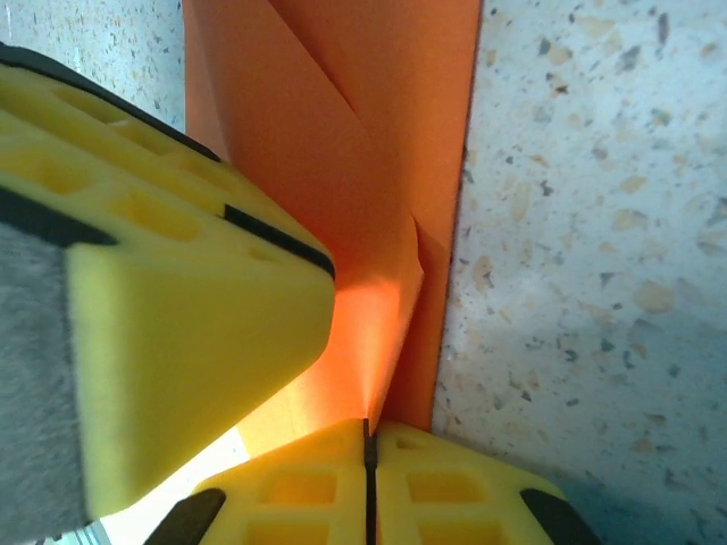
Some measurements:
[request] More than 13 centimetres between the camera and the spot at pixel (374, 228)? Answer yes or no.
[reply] no
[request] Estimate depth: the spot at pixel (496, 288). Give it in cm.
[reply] 7.1 centimetres
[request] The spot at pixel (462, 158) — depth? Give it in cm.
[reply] 7.2 centimetres
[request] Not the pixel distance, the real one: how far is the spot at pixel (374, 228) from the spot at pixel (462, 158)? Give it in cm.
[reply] 2.2 centimetres
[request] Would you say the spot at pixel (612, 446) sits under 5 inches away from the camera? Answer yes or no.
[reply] yes
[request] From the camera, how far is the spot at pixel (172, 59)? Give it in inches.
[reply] 5.2 inches
